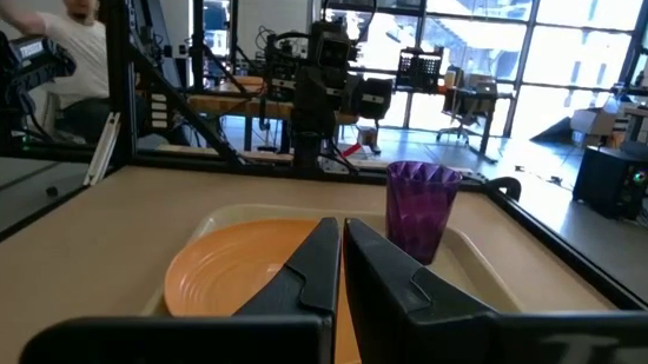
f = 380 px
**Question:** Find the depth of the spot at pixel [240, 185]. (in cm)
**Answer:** 59.2cm

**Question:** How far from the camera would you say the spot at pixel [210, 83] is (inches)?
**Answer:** 58.4in

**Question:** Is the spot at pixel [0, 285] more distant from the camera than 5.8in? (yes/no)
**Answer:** yes

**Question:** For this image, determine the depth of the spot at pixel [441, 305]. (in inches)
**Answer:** 2.4in

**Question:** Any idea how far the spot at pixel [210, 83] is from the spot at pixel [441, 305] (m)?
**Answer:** 1.555m

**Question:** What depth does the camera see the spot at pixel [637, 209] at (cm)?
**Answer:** 208.8cm

